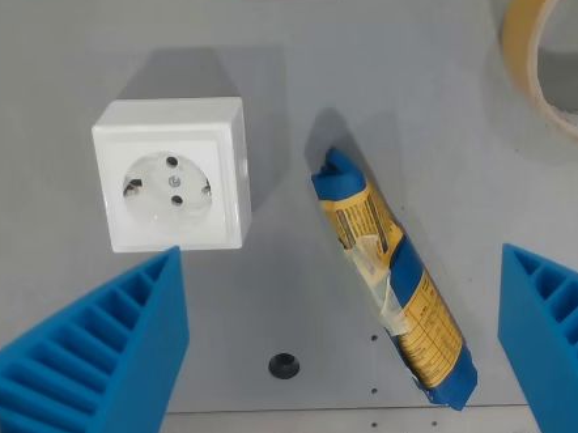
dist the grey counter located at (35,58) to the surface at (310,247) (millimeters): 162
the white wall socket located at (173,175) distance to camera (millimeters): 376
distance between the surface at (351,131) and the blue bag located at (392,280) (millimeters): 78
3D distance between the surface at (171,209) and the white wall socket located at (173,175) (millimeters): 16
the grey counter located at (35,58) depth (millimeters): 389
